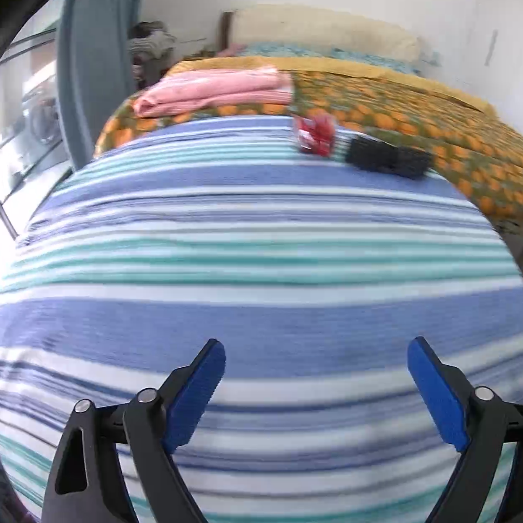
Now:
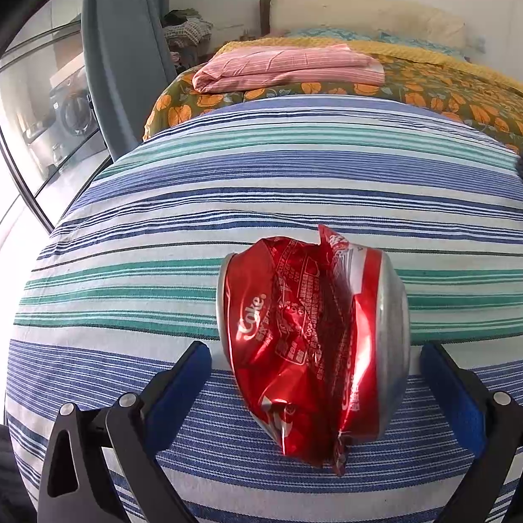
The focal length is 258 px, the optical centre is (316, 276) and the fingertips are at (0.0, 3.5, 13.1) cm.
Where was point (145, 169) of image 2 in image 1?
[88, 184]
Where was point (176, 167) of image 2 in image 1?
[109, 182]
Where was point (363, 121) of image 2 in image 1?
[251, 139]
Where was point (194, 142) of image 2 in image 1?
[126, 163]
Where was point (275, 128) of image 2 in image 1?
[182, 150]
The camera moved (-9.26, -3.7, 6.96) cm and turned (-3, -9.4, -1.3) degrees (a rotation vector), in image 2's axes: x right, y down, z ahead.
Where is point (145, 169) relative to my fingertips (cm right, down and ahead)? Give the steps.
Match in image 1: (88, 184)
Lens distortion: too large to triangulate
Estimated depth ≈ 21.6 cm
Right of the camera ≈ -18.5 cm
Down from the camera ≈ -11.5 cm
Offset = (right, down, depth) - fingertips = (-18.5, -11.5, 21.6) - (0.0, 3.5, 13.1) = (-18.5, -15.0, 8.5) cm
Would closing now pinch that exact spot? no
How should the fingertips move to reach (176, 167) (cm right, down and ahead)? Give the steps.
Match in image 1: (109, 182)
Lens distortion: too large to triangulate
Estimated depth ≈ 21.0 cm
Right of the camera ≈ -13.8 cm
Down from the camera ≈ -10.7 cm
Offset = (right, down, depth) - fingertips = (-13.8, -10.7, 21.0) - (0.0, 3.5, 13.1) = (-13.8, -14.2, 7.9) cm
Would closing now pinch that exact spot? no
